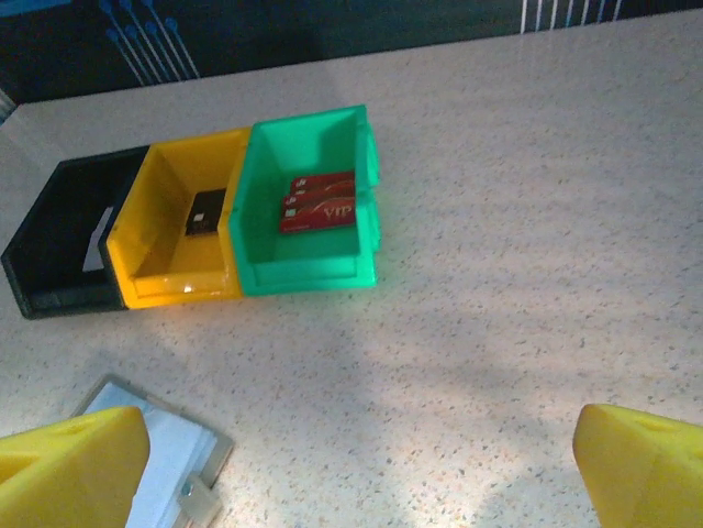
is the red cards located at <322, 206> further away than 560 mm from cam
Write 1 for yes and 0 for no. 0
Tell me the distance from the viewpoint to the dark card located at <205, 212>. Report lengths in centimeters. 48.7 cm, roughly.
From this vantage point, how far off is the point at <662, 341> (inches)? Estimated at 12.3 in.
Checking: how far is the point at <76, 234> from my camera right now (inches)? Roughly 19.5 in from the viewpoint.
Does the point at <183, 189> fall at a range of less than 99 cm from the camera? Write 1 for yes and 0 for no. 1
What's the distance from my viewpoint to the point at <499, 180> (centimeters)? That's 43.2 cm.
